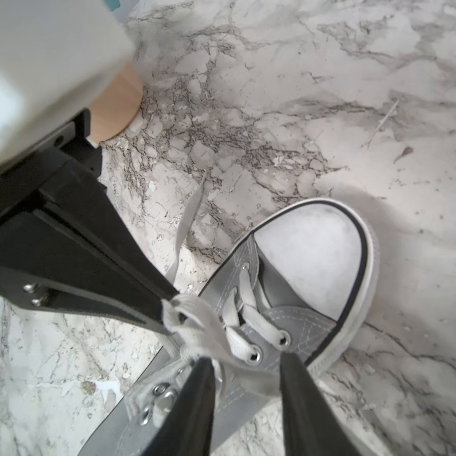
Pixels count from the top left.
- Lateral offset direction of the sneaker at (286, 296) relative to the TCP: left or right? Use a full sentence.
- With the gripper as reference, the sneaker at (286, 296) sits to the right.
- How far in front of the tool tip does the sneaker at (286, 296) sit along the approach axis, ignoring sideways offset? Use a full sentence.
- The forward offset of the sneaker at (286, 296) from the gripper's fingertips along the gripper's pointing direction is 45 mm.
